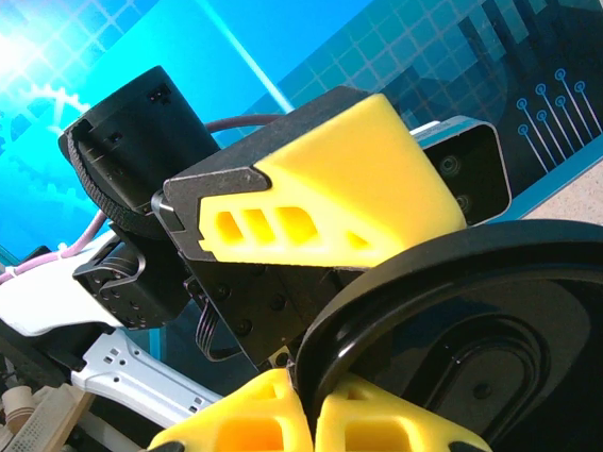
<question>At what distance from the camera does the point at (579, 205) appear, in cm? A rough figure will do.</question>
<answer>61</answer>
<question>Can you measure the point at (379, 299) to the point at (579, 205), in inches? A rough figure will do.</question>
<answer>26</answer>
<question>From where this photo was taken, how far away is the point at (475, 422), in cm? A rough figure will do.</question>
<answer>9</answer>
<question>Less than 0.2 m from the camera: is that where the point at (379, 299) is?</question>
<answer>yes</answer>
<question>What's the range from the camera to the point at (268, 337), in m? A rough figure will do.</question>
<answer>0.15</answer>
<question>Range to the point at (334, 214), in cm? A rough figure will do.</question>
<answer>8</answer>
